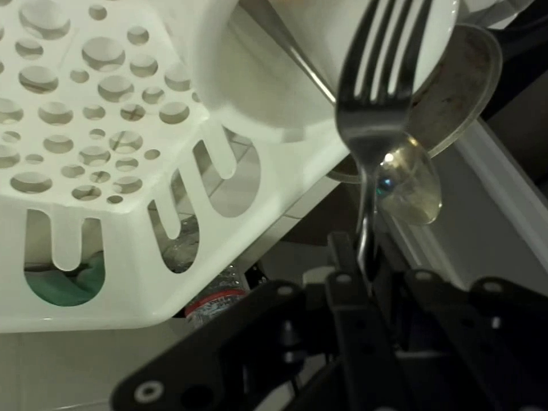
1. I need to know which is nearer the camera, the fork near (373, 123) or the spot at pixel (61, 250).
The fork near (373, 123)
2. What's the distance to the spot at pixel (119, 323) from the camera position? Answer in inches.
13.6 in
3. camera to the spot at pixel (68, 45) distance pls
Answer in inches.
10.2 in
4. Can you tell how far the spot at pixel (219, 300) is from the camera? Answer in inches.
16.0 in
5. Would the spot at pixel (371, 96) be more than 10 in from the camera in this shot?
No
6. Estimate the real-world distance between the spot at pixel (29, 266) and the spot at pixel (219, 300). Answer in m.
0.207 m
